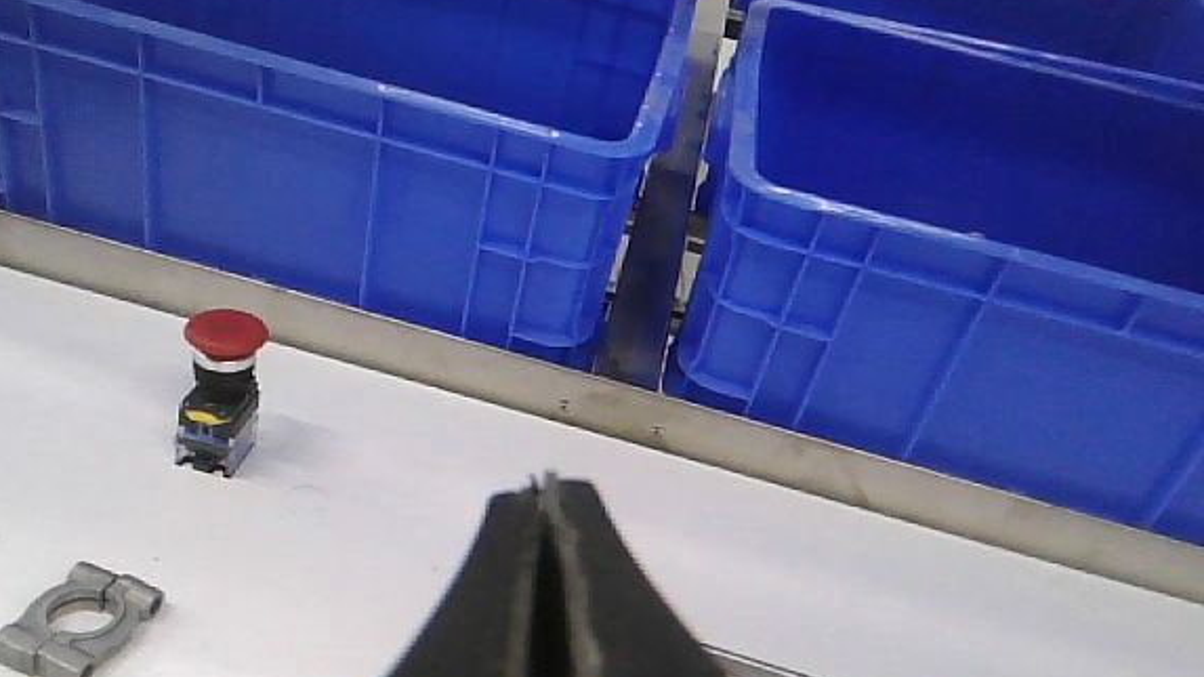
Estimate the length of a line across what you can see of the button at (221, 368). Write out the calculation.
Physical span ≈ 8.3 cm
Endpoints: (207, 471), (230, 309)
Apparent span = √((230 - 207)² + (471 - 309)²) = 164 px
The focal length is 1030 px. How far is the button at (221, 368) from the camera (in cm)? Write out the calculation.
Depth = focal length × physical span / apparent span = 1030 × 8.3 / 164 = 52.1 cm
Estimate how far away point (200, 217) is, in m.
0.628
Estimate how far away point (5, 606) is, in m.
0.424
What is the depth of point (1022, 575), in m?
0.582
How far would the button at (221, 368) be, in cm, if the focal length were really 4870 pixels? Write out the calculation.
Depth = focal length × physical span / apparent span = 4870 × 8.3 / 164 = 246.5 cm
